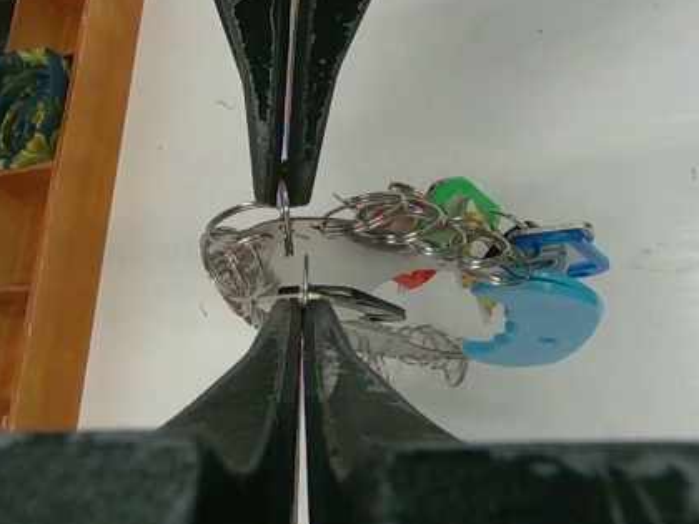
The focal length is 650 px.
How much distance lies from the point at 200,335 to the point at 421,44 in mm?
212

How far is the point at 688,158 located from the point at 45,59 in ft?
1.291

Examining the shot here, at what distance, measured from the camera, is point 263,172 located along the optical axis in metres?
0.142

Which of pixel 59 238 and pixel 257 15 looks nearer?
pixel 257 15

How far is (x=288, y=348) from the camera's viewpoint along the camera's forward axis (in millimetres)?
110

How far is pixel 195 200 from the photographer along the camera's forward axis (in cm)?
41.2

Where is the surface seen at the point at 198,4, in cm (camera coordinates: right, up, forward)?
(-11.0, 18.7, 45.6)

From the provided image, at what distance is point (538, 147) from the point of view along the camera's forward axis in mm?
319

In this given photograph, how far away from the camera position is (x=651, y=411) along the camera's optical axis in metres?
0.273

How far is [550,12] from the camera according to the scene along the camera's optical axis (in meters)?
0.332

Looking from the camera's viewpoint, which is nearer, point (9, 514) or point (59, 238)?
point (9, 514)

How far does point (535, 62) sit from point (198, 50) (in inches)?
9.28

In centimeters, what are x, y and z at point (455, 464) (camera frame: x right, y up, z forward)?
(0.5, -1.0, 3.4)

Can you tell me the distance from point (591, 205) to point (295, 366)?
236mm

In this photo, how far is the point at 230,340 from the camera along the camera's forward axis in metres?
0.375

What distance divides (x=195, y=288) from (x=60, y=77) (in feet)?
0.572

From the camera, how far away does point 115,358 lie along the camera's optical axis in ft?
1.352

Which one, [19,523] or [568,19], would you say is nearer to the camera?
[19,523]

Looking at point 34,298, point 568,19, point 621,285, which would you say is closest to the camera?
point 621,285

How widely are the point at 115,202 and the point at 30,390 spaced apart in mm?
138

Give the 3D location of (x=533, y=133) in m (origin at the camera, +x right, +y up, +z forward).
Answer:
(0.090, 0.063, 0.322)

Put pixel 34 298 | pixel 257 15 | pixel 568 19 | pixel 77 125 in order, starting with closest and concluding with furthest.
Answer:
pixel 257 15
pixel 568 19
pixel 34 298
pixel 77 125

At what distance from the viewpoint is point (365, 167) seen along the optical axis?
36.1 centimetres
